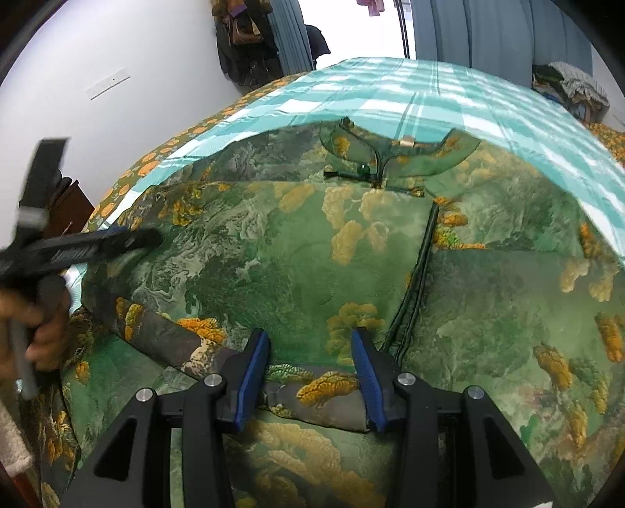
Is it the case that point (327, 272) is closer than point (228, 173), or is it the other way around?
point (327, 272)

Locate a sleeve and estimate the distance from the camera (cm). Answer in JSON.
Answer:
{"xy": [187, 340], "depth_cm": 11.7}

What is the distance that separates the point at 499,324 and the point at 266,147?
25.2 centimetres

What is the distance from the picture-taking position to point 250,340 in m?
0.10

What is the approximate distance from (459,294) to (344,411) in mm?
77

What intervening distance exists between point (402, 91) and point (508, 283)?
1.704 feet

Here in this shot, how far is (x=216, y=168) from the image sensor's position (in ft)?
0.75

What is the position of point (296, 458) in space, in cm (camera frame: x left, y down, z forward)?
(0.5, 7.4, 7.3)

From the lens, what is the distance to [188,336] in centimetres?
11.8

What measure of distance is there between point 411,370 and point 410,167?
0.16 meters

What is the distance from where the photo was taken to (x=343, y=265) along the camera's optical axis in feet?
0.40

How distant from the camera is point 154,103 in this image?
117.6 centimetres

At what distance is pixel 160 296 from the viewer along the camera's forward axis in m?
0.14

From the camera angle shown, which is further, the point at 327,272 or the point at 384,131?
the point at 384,131

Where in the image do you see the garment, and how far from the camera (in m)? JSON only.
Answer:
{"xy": [296, 266], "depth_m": 0.128}

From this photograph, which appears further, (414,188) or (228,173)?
(228,173)

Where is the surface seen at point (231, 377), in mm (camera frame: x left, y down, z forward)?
(28, 39, 77)

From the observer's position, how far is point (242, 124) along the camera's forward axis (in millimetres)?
399

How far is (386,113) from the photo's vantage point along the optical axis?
308 mm
